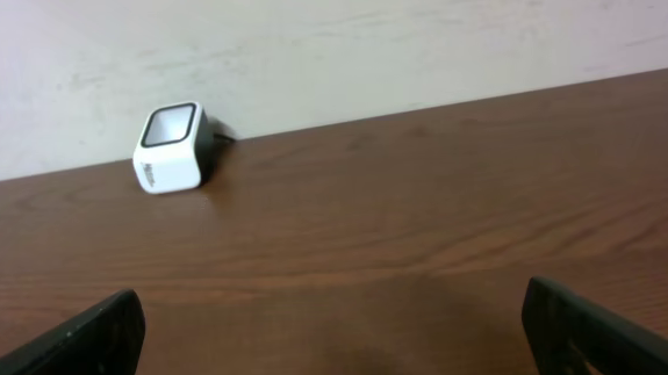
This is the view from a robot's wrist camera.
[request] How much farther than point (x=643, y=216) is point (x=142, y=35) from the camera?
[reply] 206mm
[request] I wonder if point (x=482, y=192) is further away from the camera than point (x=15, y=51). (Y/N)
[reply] N
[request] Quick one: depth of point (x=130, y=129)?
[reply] 609mm
